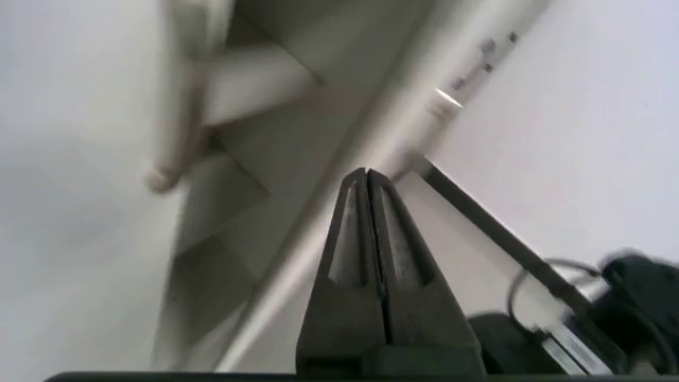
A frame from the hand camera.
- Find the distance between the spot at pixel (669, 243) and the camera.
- Approx. 811 mm.
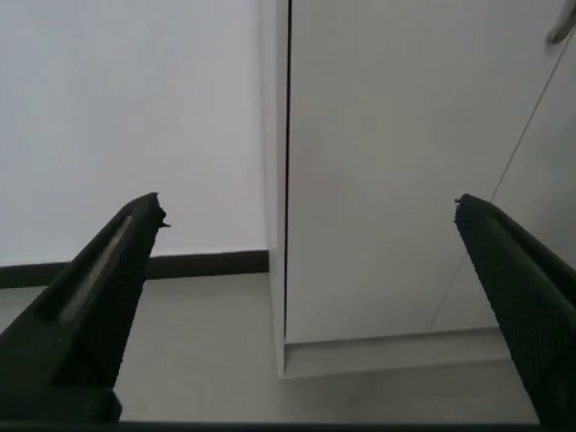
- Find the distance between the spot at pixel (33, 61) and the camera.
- Approx. 587 mm.
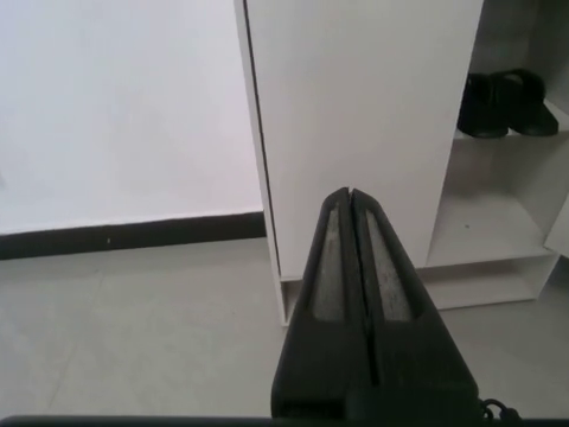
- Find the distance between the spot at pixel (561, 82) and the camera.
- Approx. 596 mm.
